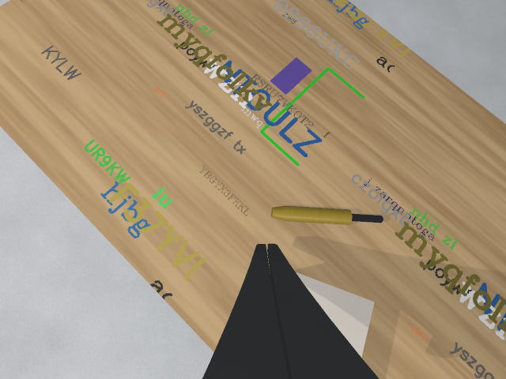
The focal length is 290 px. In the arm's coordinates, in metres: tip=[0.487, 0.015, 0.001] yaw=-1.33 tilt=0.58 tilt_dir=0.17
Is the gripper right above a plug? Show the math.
Plug: at (321, 215)
Spot straight below the gripper: (262, 249)
Gap right in the image ≈ 0.029 m
Gap up in the image ≈ 0.018 m
Image right, in the arm's axes = (cos(yaw), sin(yaw)) = (cos(-1.33), sin(-1.33)) = (0.238, -0.971)
Image up, in the arm's axes = (-sin(yaw), cos(yaw)) = (0.971, 0.238)
Move = gap right * image right + gap up * image up = 0.029 * (0.238, -0.971) + 0.018 * (0.971, 0.238) = (0.024, -0.024) m
Target = tip + move = (0.487, 0.015) + (0.024, -0.024) = (0.511, -0.009) m
Distance to move = sqrt(0.024^2 + (-0.024)^2) = 0.034 m
Lined up (within 0.02 m)? 0.034 >= 0.02, so no
